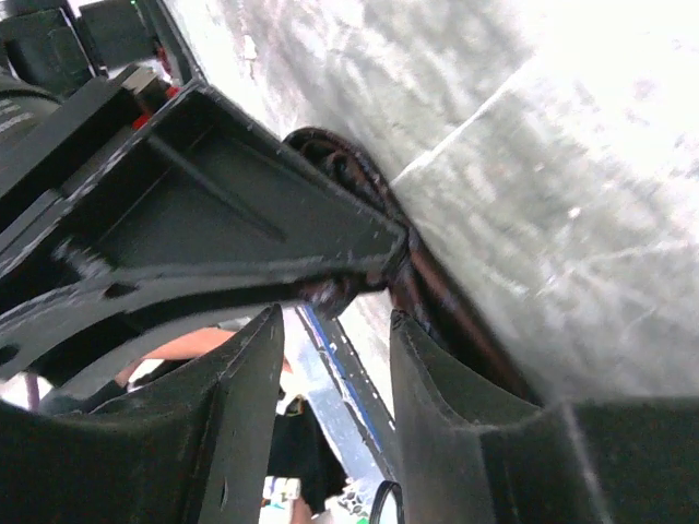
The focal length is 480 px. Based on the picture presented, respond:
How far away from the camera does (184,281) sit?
0.132 metres

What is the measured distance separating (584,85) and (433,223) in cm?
6.5

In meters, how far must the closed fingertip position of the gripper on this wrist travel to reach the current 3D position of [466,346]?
0.041

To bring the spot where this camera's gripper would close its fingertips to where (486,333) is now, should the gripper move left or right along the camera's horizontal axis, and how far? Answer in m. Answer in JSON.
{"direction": "right", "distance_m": 0.043}

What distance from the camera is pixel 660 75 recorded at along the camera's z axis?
0.060 meters

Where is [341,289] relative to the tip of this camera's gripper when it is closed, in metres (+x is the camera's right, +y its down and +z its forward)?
(0.002, -0.009, 0.005)

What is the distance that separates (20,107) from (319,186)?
100mm

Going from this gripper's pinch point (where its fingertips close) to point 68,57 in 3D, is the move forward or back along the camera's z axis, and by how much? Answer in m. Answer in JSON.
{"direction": "forward", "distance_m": 0.280}

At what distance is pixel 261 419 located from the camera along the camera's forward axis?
11.1cm

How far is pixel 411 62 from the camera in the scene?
0.109 m

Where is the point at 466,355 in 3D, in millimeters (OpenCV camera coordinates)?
(36, 28, 144)

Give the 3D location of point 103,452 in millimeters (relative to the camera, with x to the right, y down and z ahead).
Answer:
(-24, 19, 46)

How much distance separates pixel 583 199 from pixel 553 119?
0.047 ft

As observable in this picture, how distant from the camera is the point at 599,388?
97 mm

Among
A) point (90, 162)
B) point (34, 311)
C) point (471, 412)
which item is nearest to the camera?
point (471, 412)

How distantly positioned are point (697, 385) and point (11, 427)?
90mm

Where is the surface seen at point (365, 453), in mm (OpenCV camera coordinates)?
(14, 173, 429)

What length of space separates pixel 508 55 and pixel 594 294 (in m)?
0.046

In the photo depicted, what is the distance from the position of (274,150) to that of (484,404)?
0.099 metres

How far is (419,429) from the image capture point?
0.261 feet

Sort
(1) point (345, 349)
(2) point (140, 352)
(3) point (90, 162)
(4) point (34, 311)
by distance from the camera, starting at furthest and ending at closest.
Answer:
(1) point (345, 349) > (2) point (140, 352) > (3) point (90, 162) > (4) point (34, 311)

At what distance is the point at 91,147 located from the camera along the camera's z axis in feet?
0.459

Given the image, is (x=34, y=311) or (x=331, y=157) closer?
(x=34, y=311)

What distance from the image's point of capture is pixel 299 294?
0.160 m

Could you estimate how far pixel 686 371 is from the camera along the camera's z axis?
0.247ft
